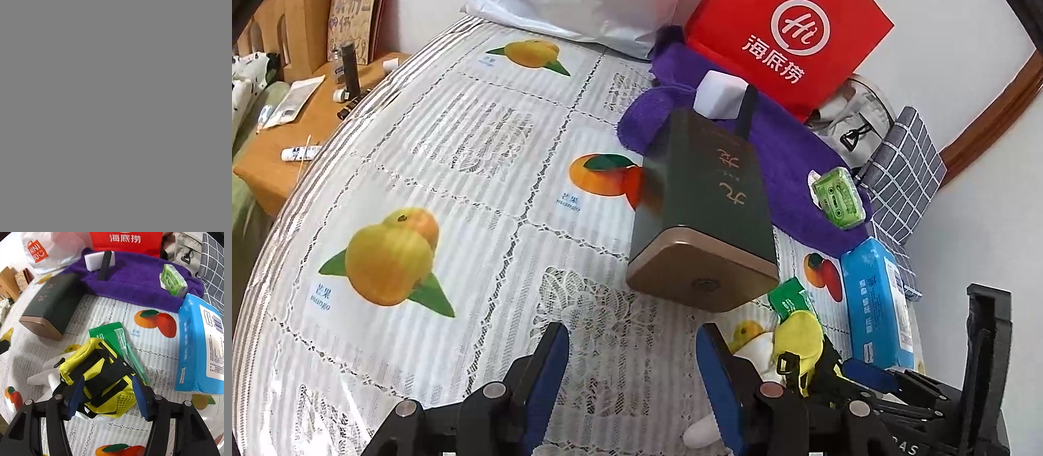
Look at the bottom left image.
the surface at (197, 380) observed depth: 0.086 metres
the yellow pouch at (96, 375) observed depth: 0.121 metres
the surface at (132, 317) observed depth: 0.184 metres
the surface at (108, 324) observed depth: 0.170 metres
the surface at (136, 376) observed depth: 0.102 metres
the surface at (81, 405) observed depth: 0.100 metres
